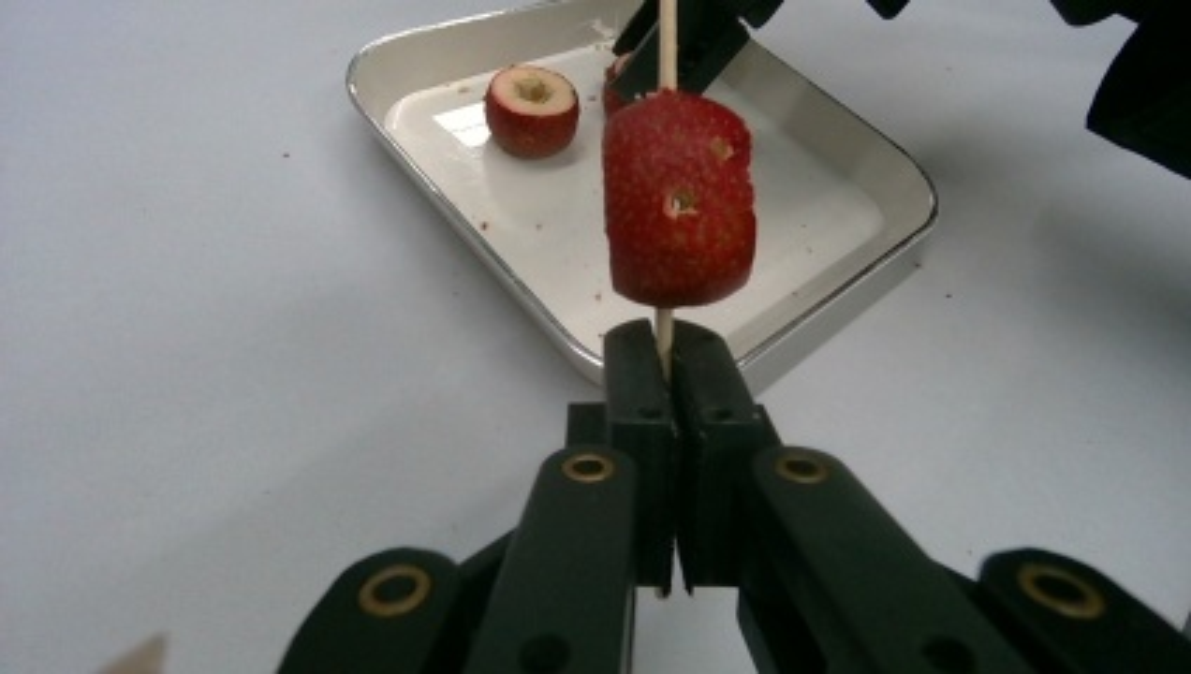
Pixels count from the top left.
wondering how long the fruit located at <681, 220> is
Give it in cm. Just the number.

2.9

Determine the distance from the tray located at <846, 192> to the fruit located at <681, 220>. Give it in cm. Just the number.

16.2

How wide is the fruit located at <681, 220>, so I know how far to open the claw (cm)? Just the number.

2.0

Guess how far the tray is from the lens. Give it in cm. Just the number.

21.7

